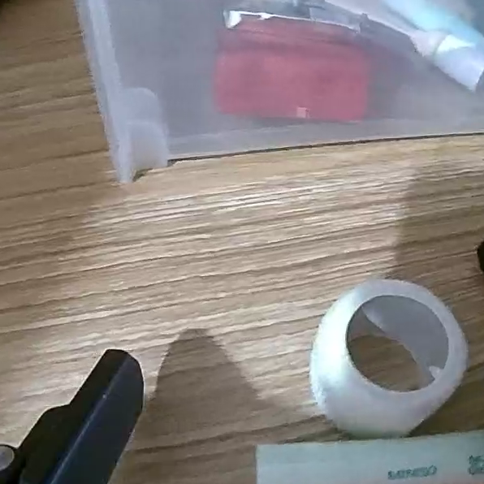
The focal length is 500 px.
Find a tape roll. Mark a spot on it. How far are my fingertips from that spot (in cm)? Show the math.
Where the fingertips would meet: pixel (315, 352), depth ≈ 13.1 cm
Tape roll: pixel (399, 312), depth ≈ 13.2 cm
Ahead = object depth - fingertip depth = 13.2 - 13.1 = 0.1 cm
Right of the fingertips ≈ 2.3 cm
Down from the fingertips ≈ -1.1 cm
Distance = √(ahead² + right² + down²) = √(0.1² + 2.3² + (-1.1)²) = 2.6 cm
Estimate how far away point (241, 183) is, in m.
0.176
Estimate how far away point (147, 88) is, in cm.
14.3
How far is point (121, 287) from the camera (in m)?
0.146
